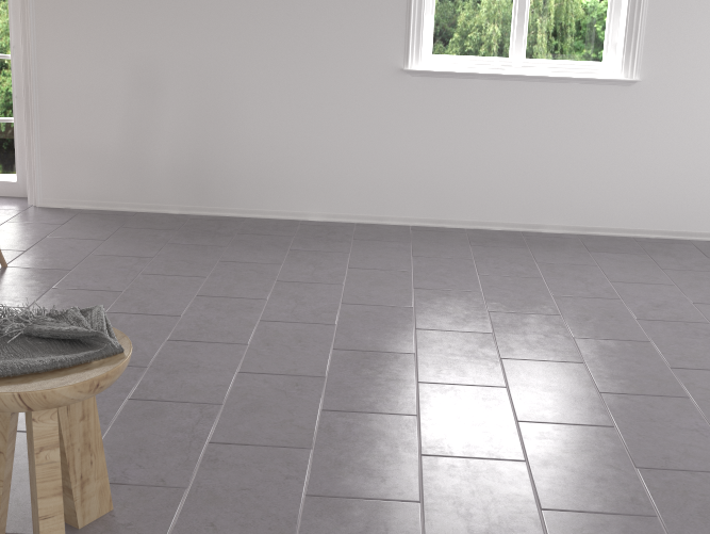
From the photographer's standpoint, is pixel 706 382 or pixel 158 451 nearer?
pixel 158 451

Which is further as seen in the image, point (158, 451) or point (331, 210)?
point (331, 210)

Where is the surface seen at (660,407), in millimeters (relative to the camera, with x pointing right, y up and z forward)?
(989, -454, 3084)

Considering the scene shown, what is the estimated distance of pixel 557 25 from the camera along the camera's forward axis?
508cm

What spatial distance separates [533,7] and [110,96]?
2353 millimetres

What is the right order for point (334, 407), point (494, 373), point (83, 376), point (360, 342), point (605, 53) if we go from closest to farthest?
point (83, 376), point (334, 407), point (494, 373), point (360, 342), point (605, 53)

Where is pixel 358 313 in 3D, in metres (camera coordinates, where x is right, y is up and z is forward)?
(0.01, -0.19, 3.82)

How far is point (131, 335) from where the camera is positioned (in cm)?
350

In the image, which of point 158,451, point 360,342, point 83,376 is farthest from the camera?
point 360,342

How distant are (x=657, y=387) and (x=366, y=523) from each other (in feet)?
4.41

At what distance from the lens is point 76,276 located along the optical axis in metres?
4.13

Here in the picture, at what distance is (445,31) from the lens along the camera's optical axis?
16.8ft

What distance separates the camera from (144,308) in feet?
12.4

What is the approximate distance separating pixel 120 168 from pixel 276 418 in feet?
8.96

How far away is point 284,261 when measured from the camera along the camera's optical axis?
14.7ft

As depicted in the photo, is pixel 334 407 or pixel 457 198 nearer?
pixel 334 407

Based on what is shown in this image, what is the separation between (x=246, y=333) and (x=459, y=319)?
0.86 metres

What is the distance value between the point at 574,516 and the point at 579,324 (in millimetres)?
1459

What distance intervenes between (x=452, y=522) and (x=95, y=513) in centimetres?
88

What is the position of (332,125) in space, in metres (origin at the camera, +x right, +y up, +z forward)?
(-0.12, 0.77, 5.09)

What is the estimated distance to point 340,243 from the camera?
15.8ft

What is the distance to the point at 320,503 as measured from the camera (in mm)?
2451

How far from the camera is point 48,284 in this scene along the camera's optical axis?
4017 mm
